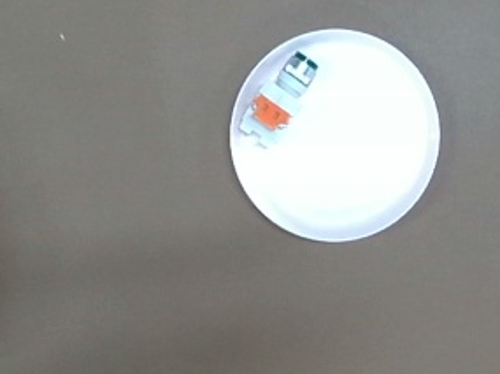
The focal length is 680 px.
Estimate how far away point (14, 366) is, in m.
0.658
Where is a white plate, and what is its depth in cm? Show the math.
Position in the image: (362, 171)
Endpoints: (335, 30), (335, 241)
Size in the image = 241 - 30 = 211 px
True size ≈ 18.4 cm
Distance from the camera = focal length * true size / size in the image = 680 * 18.4 / 211 = 59.3 cm
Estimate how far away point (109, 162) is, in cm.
62.1
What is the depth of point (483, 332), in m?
0.642
